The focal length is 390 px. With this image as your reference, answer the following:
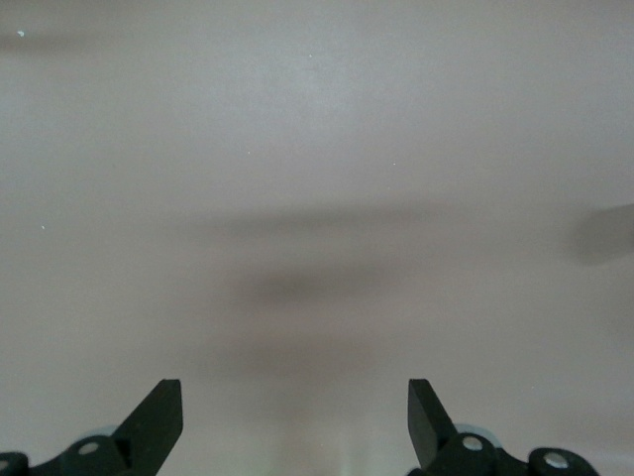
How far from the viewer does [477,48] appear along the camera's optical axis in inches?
18.98

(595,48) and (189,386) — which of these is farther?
(189,386)

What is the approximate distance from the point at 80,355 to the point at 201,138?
0.395 m

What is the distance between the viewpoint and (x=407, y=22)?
473mm

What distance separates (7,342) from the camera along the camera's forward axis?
589mm

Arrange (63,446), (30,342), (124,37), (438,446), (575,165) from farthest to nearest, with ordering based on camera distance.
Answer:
(63,446) > (30,342) > (575,165) > (124,37) > (438,446)

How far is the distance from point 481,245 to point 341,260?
0.206m

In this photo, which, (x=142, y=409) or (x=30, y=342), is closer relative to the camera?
(x=142, y=409)

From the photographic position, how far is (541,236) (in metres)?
0.554

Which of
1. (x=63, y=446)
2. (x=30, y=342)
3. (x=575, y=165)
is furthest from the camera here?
(x=63, y=446)

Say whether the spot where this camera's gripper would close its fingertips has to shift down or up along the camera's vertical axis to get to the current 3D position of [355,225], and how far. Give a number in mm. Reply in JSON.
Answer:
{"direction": "up", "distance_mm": 86}

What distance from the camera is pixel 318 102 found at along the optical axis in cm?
49.8

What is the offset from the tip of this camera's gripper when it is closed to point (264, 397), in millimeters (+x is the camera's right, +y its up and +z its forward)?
(-80, -190, 461)

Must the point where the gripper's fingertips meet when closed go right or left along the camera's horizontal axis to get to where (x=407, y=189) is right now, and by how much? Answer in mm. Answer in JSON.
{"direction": "right", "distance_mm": 132}

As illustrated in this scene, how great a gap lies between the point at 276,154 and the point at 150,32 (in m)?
0.213

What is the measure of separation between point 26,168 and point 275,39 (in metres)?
0.377

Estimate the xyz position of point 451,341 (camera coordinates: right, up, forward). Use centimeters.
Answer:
(20.6, -15.6, 60.1)

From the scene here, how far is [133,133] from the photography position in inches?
19.86

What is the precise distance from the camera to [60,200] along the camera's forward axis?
52.8cm

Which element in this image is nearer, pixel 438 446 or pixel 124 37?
pixel 438 446

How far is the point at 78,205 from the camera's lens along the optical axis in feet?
1.742

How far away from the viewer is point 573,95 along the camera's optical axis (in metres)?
0.499

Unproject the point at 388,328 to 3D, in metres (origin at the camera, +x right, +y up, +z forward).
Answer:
(0.106, -0.133, 0.593)

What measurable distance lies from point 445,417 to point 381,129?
1.450 feet

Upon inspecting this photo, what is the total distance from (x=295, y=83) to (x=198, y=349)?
417 millimetres

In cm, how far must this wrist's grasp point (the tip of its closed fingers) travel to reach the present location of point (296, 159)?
39.4

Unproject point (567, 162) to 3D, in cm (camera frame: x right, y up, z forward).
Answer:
(34.0, 11.0, 52.4)
